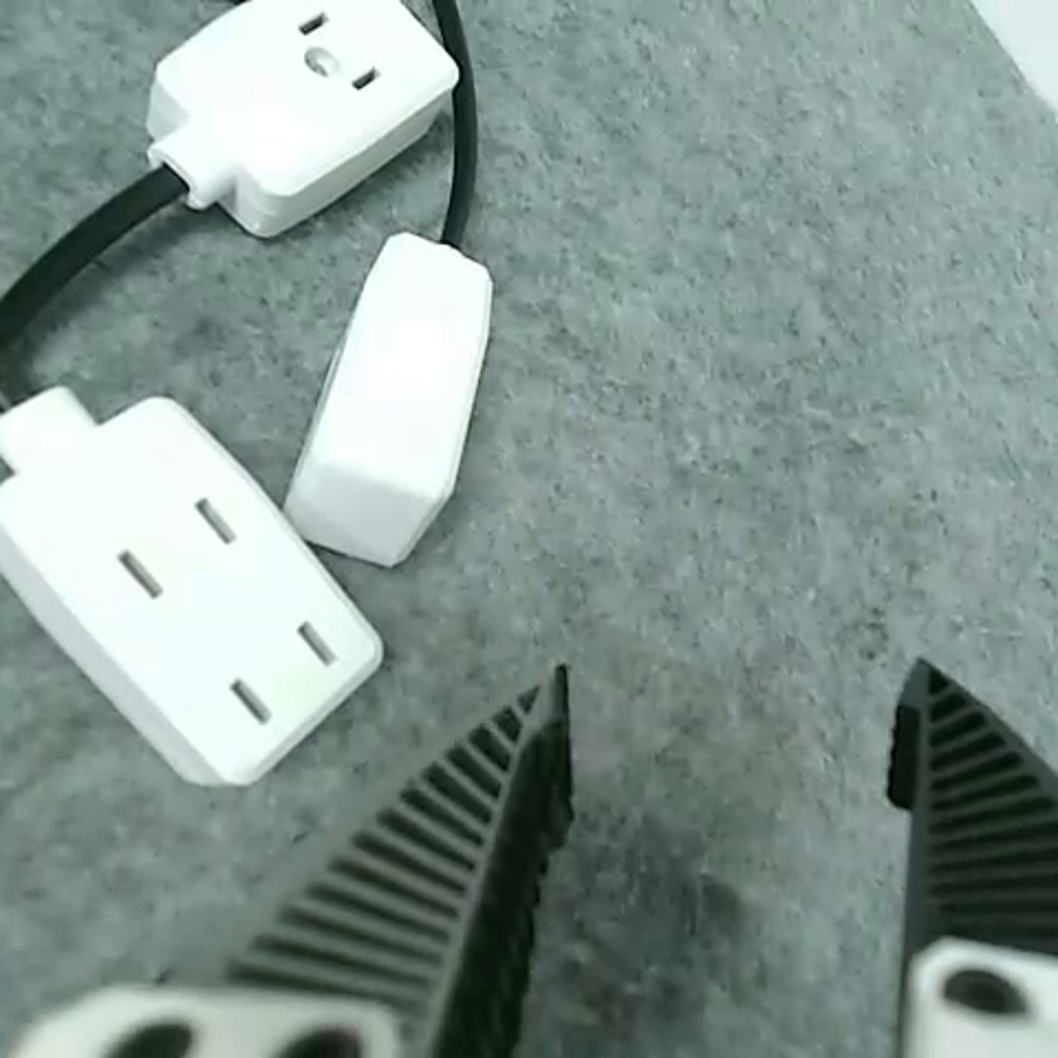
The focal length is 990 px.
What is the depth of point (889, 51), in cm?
33.6
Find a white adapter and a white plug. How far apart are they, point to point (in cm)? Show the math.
White adapter: at (128, 530), depth ≈ 13.0 cm
White plug: at (378, 468), depth ≈ 14.6 cm
Offset in the image plane ≈ 2.9 cm
Depth offset = 14.6 - 13.0 = 1.6 cm
Distance = √(offset in the image plane² + depth offset²) = √(2.9² + 1.6²) = 3.3 cm
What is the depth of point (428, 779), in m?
0.104
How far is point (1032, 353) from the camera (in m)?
0.333
